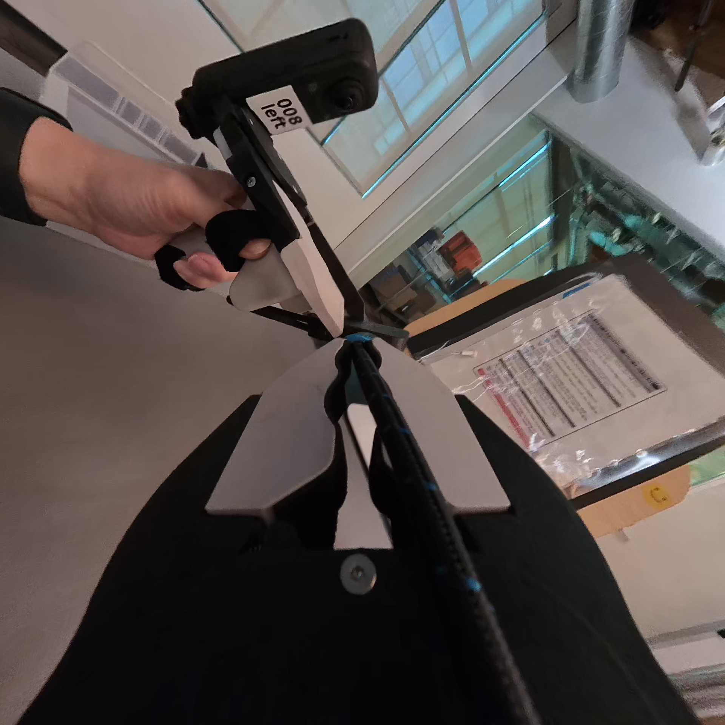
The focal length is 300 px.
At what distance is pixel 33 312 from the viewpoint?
0.229m

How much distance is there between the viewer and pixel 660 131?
226.7 cm

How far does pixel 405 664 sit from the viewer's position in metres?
0.041

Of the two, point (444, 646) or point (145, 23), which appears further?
point (145, 23)

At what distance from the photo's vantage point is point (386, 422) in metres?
0.084

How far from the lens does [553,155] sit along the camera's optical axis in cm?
385.9

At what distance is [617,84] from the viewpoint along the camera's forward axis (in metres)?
2.475

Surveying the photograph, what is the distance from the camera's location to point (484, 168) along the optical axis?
3159 millimetres

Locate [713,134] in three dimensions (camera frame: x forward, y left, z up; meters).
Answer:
(1.901, -2.194, 1.422)

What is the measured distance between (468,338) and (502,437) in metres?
0.393

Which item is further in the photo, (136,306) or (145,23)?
(145,23)

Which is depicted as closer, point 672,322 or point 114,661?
point 114,661

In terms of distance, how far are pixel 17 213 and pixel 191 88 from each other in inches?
5.11

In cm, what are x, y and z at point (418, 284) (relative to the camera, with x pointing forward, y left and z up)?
(409.3, -76.0, 104.4)

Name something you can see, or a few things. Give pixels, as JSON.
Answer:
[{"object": "cable", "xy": [392, 415]}]

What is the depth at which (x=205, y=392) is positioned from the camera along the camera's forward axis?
308 millimetres

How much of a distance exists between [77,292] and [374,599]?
1.126 ft

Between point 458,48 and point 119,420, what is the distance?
3676 millimetres
